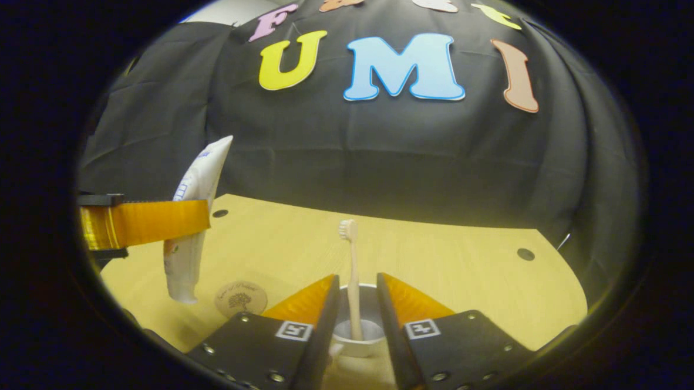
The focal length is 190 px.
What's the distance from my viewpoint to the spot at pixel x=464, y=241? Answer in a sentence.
Its depth is about 0.349 metres.
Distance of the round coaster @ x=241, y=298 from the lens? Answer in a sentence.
That's 0.217 metres.
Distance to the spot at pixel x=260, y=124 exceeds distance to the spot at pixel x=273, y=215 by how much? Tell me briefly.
0.142 metres more distance.
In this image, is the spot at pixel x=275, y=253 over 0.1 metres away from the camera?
Yes
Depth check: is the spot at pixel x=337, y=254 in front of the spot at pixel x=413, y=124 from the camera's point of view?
Yes
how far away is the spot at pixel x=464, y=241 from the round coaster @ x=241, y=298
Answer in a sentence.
It comes to 0.456 metres.
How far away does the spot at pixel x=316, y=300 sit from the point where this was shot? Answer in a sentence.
It's 0.101 metres away.
